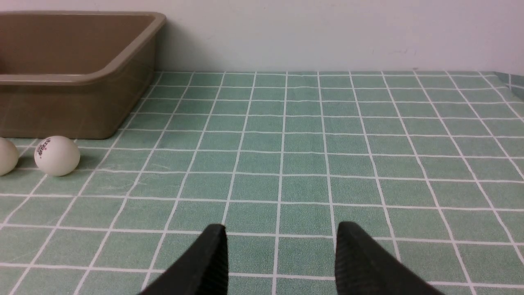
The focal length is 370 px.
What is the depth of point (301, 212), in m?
0.336
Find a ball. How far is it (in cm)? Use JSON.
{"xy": [57, 153], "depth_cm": 36.5}
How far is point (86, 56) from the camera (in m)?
0.558
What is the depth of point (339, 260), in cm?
11.3
